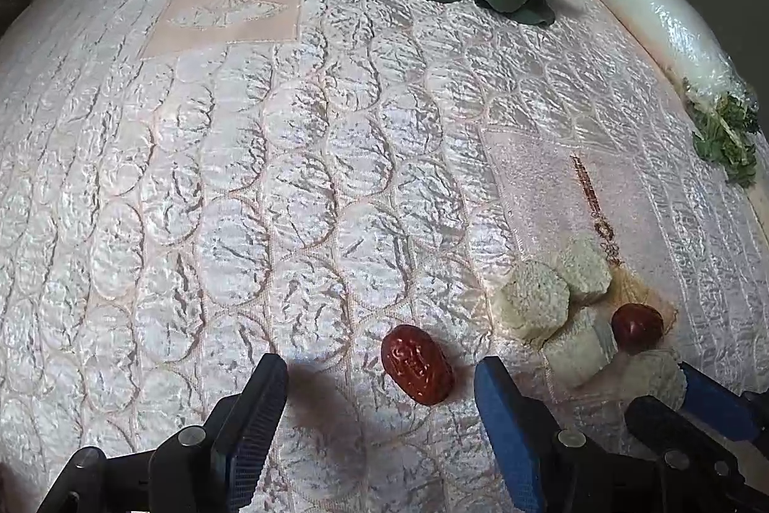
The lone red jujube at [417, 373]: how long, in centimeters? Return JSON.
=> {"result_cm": 2.9}
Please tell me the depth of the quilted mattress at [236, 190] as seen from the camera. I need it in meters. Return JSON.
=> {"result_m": 0.146}
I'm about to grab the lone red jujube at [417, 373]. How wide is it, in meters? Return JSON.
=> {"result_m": 0.019}
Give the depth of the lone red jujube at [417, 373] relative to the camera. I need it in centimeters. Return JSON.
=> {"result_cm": 11.8}
